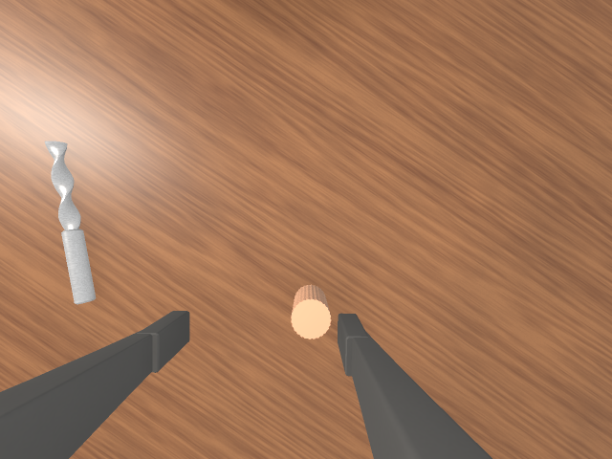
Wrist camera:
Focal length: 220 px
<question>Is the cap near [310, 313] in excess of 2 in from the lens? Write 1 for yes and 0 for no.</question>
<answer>1</answer>
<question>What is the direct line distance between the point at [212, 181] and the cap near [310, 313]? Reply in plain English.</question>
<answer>The actual distance between the point at [212, 181] and the cap near [310, 313] is close to 3.6 in.</answer>
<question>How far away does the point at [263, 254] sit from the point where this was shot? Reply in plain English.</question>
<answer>The depth of the point at [263, 254] is 5.0 in.</answer>
